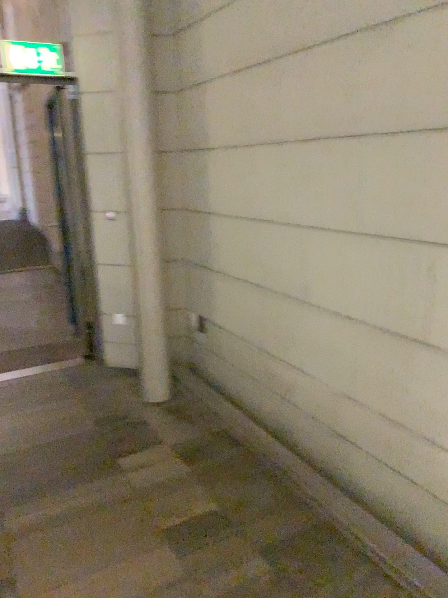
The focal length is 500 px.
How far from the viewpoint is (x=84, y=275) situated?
389cm

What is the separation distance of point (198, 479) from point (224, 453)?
0.84 feet

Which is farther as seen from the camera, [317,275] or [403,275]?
[317,275]

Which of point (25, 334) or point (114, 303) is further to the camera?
point (25, 334)

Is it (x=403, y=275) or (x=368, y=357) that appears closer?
(x=403, y=275)

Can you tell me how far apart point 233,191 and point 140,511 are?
181 cm

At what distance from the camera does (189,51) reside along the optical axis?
10.5 feet

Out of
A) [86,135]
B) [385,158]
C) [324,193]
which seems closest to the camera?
[385,158]

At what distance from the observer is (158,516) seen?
2.25 m

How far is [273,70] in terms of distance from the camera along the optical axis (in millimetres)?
2477

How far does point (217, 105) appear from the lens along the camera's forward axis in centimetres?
298

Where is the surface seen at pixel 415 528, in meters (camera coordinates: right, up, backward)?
(0.81, -1.00, -2.10)

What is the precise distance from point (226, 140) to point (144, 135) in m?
0.49

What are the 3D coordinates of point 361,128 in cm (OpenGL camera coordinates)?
(57, 67, -204)

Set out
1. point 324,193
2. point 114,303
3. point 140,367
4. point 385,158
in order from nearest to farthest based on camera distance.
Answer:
1. point 385,158
2. point 324,193
3. point 140,367
4. point 114,303

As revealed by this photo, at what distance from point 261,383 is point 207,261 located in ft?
2.97

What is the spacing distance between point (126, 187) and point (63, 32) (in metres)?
1.28

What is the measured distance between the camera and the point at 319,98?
2.21m

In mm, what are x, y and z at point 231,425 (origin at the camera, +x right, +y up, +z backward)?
(47, -780, -2916)

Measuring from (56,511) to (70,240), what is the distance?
222 cm

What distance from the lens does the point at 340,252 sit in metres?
2.26

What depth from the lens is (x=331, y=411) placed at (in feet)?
8.16

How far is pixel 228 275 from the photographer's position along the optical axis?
317cm
